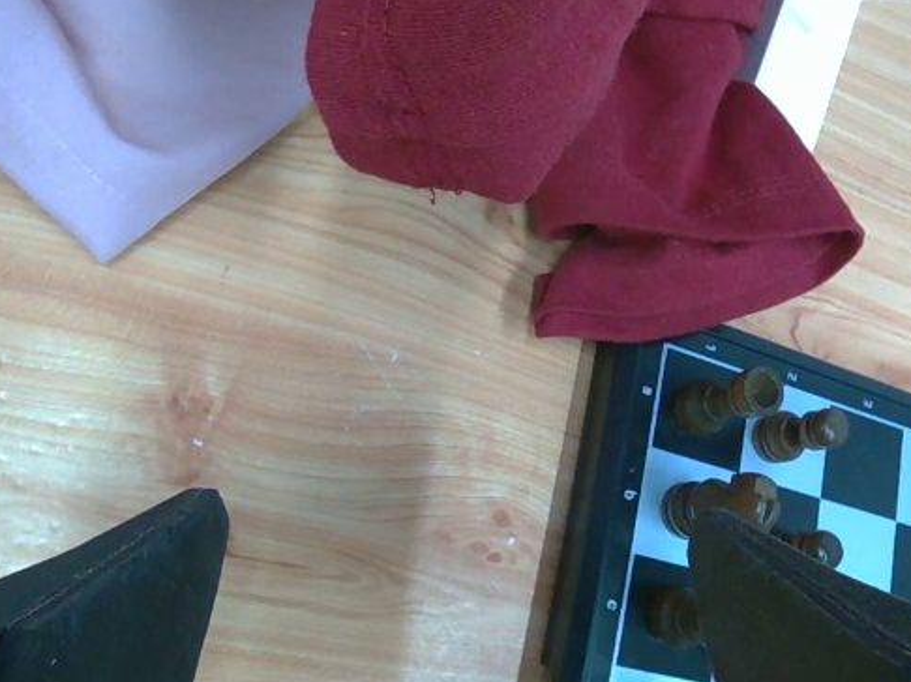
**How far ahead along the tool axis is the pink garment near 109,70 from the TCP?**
Still 0.114 meters.

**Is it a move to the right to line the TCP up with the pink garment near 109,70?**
no

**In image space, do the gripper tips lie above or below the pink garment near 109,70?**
In the image, the gripper tips are below the pink garment near 109,70.

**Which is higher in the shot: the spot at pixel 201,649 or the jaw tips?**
The jaw tips are higher in the shot.

